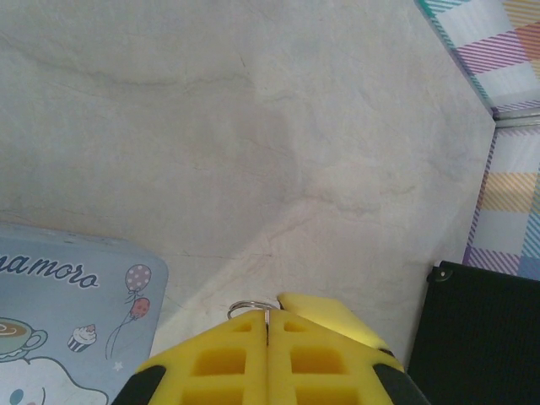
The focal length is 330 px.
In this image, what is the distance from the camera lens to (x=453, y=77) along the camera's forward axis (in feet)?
1.90

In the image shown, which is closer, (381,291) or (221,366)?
(221,366)

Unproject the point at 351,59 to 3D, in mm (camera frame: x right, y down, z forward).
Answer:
(109, -182, 417)

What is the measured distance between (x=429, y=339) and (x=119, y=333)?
50.5cm

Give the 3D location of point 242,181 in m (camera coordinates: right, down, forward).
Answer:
(-0.023, -0.022, 0.335)

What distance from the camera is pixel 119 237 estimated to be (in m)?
0.27

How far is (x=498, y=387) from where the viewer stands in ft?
1.46

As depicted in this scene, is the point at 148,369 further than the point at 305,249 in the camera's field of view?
No

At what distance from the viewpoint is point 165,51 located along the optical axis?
10.97 inches

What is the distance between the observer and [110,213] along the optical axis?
0.863ft

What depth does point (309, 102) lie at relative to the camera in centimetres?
38.0

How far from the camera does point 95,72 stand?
0.816ft

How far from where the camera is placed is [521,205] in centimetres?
67.4

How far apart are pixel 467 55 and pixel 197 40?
0.55 meters

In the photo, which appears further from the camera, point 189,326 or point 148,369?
point 189,326

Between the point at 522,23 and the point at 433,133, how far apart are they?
207mm

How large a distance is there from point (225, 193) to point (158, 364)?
0.27 metres

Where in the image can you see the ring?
(247, 305)
